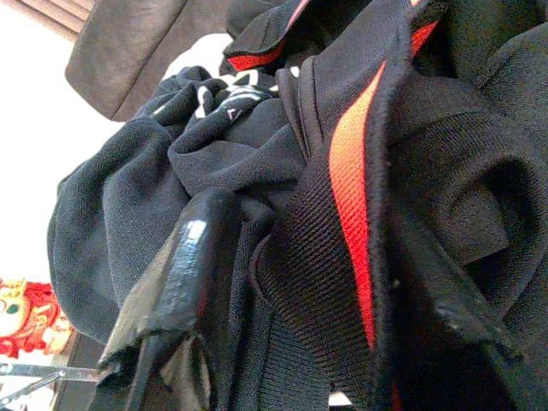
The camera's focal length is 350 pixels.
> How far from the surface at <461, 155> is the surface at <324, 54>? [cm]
7.1 cm
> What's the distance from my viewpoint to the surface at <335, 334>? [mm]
74 mm
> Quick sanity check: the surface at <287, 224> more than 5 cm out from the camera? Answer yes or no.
yes
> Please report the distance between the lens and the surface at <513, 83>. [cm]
9.9 cm
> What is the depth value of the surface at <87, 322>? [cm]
13.4 cm
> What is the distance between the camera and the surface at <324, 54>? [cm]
13.3 cm
